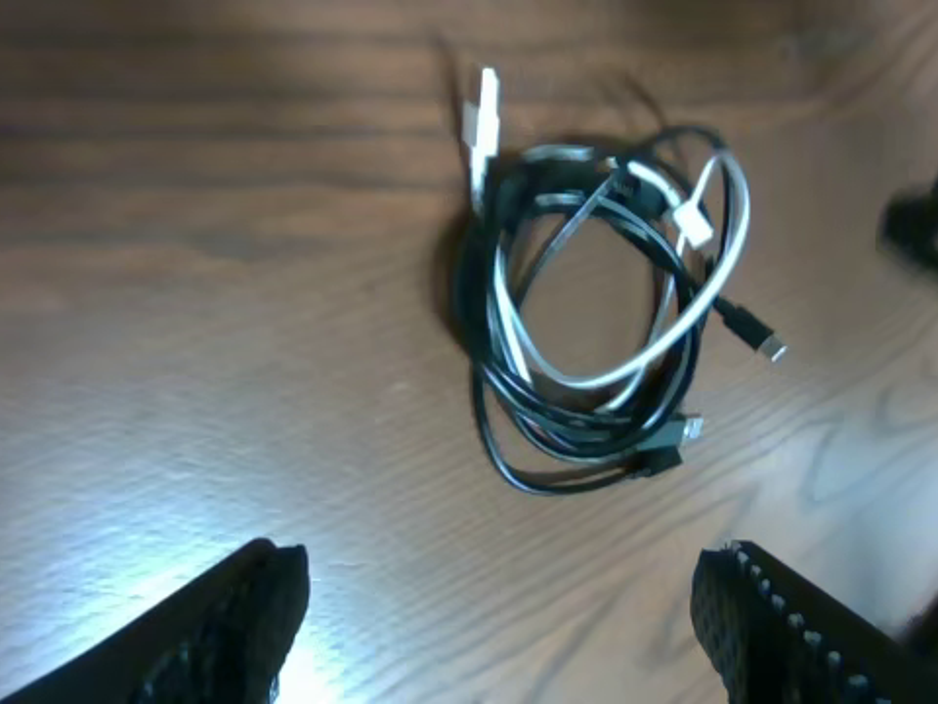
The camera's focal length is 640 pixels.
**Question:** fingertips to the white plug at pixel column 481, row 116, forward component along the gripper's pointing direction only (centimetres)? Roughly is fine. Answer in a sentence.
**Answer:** It's 17 cm.

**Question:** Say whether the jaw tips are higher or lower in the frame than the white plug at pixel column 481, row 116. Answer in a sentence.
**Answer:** The jaw tips are lower in the frame.

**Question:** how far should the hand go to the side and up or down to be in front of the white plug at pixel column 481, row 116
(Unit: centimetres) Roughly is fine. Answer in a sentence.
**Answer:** The offset is 1 cm to the left and 5 cm up.

